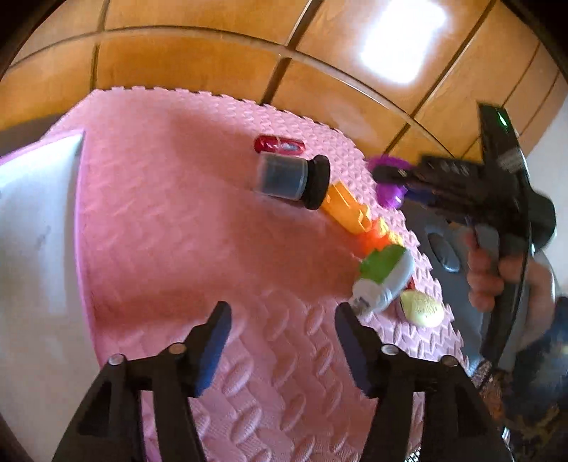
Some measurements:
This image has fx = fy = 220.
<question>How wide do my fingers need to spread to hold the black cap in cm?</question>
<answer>2.1 centimetres</answer>
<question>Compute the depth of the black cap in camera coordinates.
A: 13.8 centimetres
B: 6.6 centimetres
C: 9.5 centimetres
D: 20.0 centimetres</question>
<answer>D</answer>
